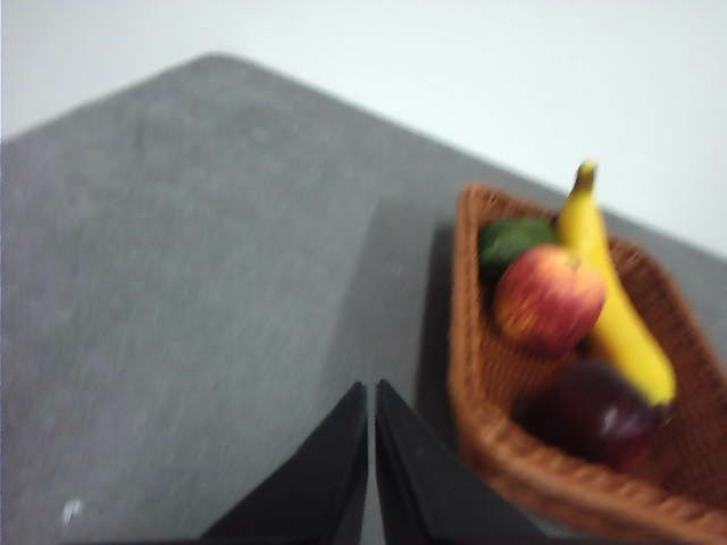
How much approach distance remains between the fingertips and the yellow banana? Round it. Answer: 25 centimetres
how much further does the gripper need to advance to be level with the red-orange fruit
Round it. Answer: 20 centimetres
How much should the end effector move right or left, up or down, and forward or back to get to the plum? Round it. Answer: right: 11 centimetres; down: 9 centimetres; forward: 11 centimetres
What's the sideways correction so the jaws line up with the yellow banana? Round it. Answer: right: 18 centimetres
Work out how far left or right the red-orange fruit is from the claw. Round it. Answer: right: 11 centimetres
